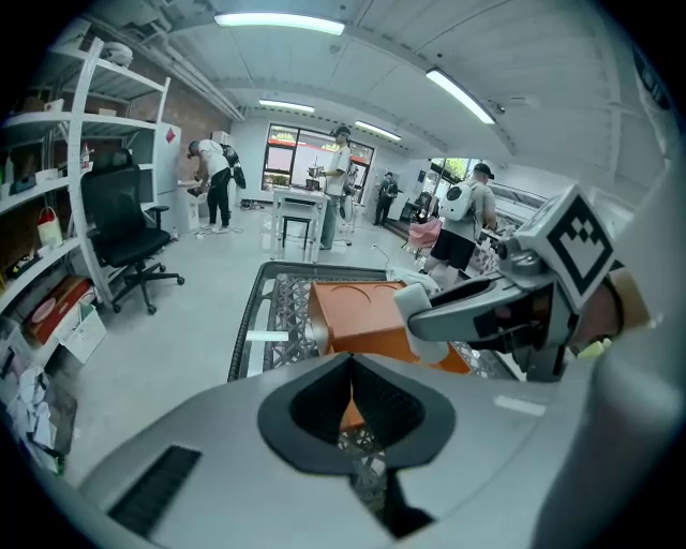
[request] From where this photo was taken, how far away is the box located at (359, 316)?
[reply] 27.8 centimetres
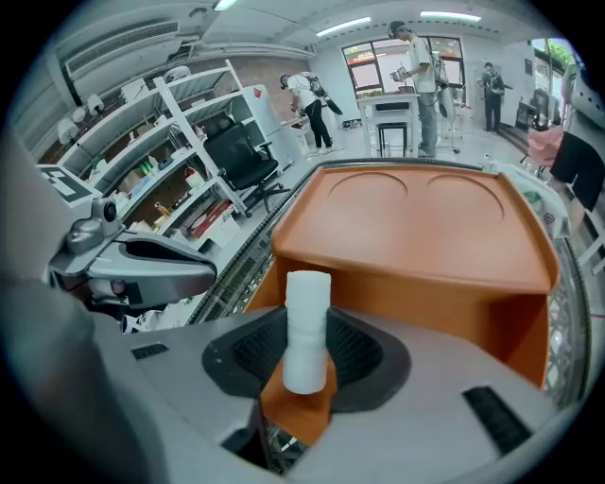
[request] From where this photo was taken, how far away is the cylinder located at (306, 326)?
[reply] 9.1 centimetres
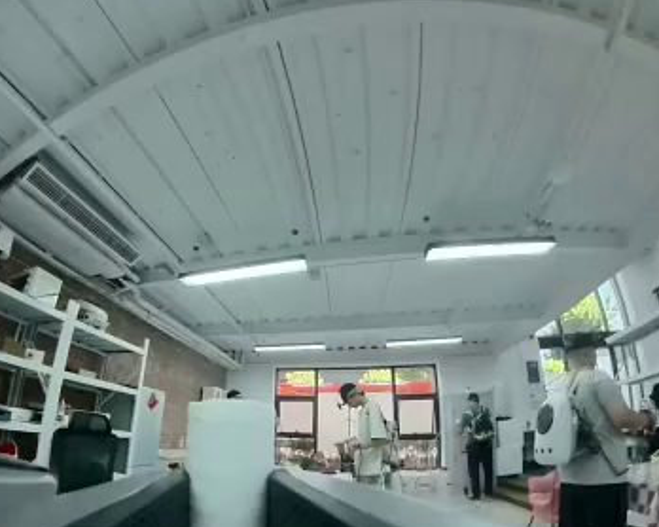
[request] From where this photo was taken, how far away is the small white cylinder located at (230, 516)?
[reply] 7.1 centimetres
